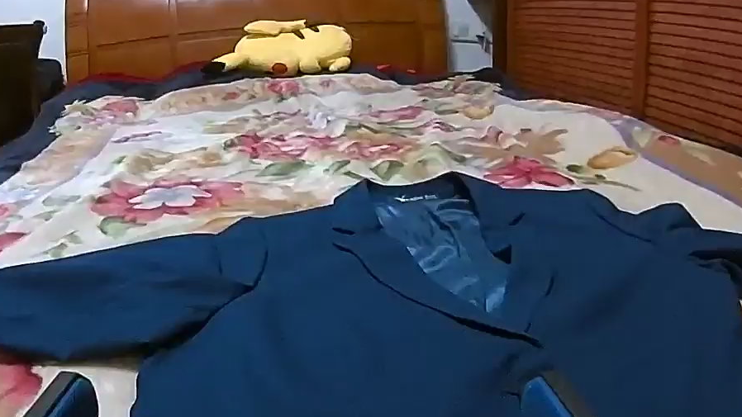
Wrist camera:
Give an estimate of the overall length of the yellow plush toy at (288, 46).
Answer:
0.386 meters
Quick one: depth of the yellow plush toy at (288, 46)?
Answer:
1.537 meters
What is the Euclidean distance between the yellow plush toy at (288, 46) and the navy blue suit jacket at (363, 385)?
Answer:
1.437 meters
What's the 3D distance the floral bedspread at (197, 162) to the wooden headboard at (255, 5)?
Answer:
1.094 meters
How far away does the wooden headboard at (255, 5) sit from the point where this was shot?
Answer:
1.663 meters
